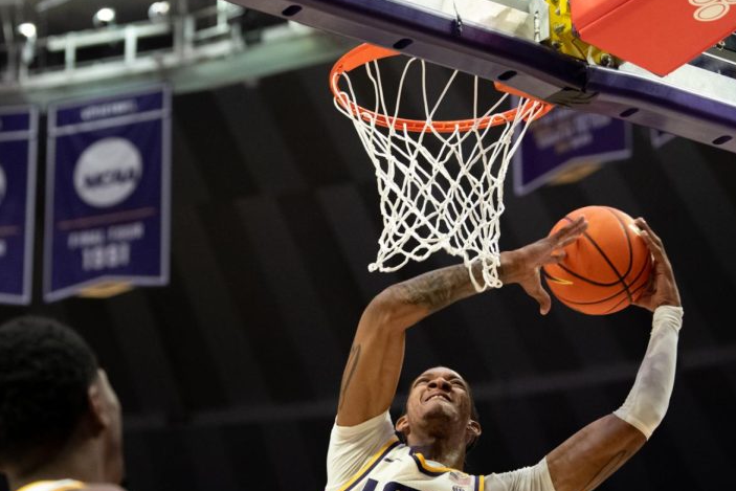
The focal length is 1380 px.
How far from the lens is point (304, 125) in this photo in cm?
1223

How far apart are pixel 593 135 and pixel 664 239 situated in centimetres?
294

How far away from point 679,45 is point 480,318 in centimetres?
869

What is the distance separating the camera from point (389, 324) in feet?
15.0

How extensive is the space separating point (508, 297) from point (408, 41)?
871 cm

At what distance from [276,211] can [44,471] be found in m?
10.5

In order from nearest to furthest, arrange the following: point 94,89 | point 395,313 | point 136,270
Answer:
1. point 395,313
2. point 136,270
3. point 94,89

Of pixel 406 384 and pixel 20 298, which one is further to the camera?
pixel 406 384

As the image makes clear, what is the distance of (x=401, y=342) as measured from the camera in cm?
461

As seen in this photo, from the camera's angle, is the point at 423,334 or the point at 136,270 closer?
the point at 136,270

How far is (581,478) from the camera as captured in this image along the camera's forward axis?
179 inches

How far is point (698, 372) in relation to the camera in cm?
1186

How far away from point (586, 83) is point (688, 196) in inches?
302

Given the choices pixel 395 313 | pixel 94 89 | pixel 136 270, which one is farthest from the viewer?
pixel 94 89

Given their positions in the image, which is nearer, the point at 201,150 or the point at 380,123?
the point at 380,123

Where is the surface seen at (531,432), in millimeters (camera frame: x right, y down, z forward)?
(1506, 1729, 12708)

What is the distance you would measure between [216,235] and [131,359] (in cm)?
163

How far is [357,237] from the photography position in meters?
12.7

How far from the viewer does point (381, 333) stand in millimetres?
4574

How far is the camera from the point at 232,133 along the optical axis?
491 inches

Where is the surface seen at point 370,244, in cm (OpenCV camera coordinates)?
(2, -1, 1268)

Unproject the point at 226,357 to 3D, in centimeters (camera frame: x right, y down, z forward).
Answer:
(-138, 110, 1345)

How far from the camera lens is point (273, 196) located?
1271 centimetres
